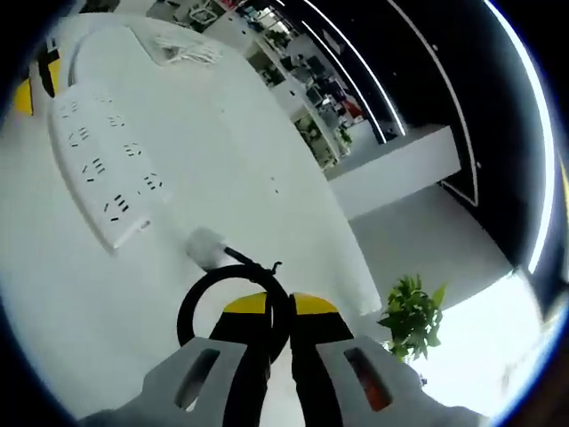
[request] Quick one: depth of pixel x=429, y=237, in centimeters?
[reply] ~245.5 centimeters
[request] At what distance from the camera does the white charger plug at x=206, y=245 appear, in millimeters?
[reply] ~223 millimeters
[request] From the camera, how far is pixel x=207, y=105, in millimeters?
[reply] ~330 millimeters
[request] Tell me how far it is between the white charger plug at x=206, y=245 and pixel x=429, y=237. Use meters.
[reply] ~3.430 meters
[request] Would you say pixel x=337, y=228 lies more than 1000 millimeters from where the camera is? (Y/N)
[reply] N
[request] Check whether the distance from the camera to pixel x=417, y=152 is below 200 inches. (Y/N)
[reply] Y
